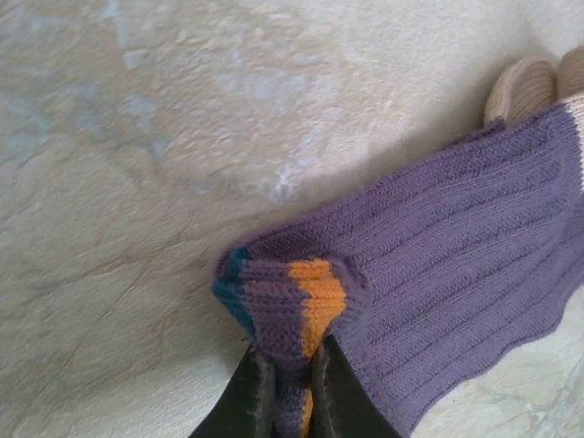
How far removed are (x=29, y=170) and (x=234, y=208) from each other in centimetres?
4.3

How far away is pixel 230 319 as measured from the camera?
0.10m

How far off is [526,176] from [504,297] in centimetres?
4.4

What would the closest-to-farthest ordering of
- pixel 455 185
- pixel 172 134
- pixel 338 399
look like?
pixel 338 399 → pixel 172 134 → pixel 455 185

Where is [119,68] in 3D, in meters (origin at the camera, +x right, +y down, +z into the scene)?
(-0.034, -0.030, 0.075)

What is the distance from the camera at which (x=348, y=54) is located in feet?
0.31

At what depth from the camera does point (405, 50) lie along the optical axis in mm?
101

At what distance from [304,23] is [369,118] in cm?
2.9

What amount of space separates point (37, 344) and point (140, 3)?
0.07m

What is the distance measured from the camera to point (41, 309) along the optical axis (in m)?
0.08

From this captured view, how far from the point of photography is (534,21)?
0.12m

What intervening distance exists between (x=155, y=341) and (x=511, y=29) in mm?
134

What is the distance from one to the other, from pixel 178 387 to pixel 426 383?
0.261 ft

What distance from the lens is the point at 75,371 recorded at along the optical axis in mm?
86

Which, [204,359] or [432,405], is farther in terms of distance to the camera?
[432,405]

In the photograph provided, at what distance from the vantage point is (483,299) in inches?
4.86

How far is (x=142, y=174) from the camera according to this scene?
0.08 meters

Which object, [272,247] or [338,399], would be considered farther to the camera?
[272,247]

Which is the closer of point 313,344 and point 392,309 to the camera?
point 313,344

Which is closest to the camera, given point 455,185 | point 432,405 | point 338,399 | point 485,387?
point 338,399

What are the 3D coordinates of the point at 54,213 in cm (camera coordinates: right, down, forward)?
(-4.8, -0.1, 7.7)

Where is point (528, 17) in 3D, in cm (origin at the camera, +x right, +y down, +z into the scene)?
(7.2, -6.2, 11.7)

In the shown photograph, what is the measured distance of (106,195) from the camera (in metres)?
0.08
